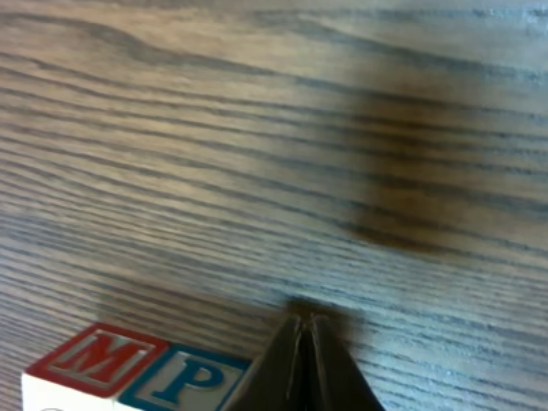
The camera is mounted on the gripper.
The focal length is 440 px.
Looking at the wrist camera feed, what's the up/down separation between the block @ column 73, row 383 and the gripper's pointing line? 3.1 centimeters down.
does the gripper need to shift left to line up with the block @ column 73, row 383 Yep.
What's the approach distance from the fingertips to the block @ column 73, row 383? Roughly 1.5 centimeters.
